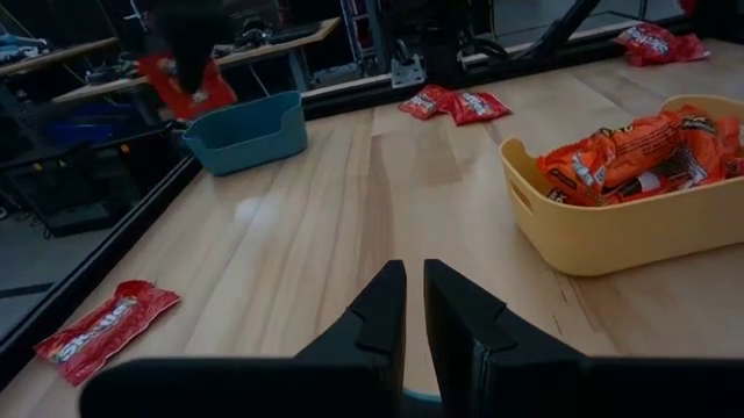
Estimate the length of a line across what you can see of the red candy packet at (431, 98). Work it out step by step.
True size: about 5.8 cm
Edge pixels: (411, 113), (445, 89)
Apparent size = sqrt((445 - 411)^2 + (113 - 89)^2) = 42 px
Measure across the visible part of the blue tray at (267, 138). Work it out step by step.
True size: about 14.3 cm
Edge pixels: (192, 150), (303, 119)
Apparent size = sqrt((303 - 192)^2 + (150 - 119)^2) = 115 px
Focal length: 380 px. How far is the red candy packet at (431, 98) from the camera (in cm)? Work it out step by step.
Depth = focal length * true size / apparent size = 380 * 5.8 / 42 = 52.5 cm
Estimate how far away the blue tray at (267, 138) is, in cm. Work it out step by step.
Depth = focal length * true size / apparent size = 380 * 14.3 / 115 = 47.3 cm
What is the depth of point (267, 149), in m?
0.477
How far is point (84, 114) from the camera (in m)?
2.737
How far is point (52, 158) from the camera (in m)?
2.188
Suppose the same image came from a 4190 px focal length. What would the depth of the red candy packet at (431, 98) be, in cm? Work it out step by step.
Depth = focal length * true size / apparent size = 4190 * 5.8 / 42 = 578.6 cm
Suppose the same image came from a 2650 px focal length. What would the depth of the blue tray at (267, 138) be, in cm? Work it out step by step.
Depth = focal length * true size / apparent size = 2650 * 14.3 / 115 = 329.5 cm
